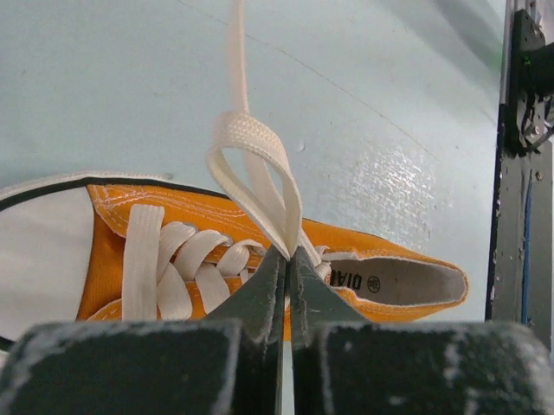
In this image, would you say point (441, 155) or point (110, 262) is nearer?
point (110, 262)

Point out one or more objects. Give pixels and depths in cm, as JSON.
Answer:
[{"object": "toe cap", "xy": [20, 260], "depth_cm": 13.2}, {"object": "shoe", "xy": [185, 246], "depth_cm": 15.5}]

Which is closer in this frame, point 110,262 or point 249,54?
point 110,262

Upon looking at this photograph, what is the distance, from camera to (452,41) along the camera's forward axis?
0.395 meters

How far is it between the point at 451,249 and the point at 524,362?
338 millimetres

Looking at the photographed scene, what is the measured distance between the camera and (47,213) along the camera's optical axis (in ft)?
0.464

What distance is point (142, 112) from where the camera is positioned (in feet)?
0.679

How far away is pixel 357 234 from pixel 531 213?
324 mm

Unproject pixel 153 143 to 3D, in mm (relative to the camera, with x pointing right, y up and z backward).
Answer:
(-67, 35, -207)

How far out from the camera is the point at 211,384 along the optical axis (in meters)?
0.031

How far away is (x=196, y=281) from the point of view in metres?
0.154

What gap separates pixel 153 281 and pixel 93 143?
9.1 centimetres

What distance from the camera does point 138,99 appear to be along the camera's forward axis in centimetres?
20.6

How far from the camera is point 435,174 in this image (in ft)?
1.120

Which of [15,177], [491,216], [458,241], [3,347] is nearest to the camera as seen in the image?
[3,347]

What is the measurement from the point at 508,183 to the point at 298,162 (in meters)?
0.292

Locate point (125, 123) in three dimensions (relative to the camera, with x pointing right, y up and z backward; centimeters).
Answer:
(-8.1, 4.5, -20.1)

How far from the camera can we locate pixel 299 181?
257 millimetres
